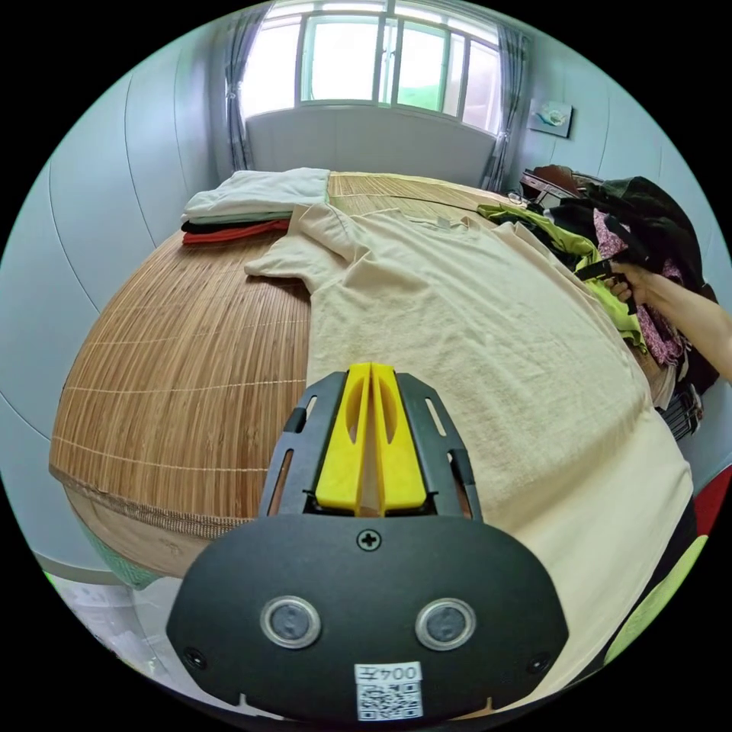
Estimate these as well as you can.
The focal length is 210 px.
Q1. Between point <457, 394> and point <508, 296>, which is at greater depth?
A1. point <508, 296>

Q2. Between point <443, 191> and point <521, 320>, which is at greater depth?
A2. point <443, 191>

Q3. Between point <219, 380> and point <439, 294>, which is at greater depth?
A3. point <439, 294>

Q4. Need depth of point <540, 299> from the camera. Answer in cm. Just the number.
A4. 31.0

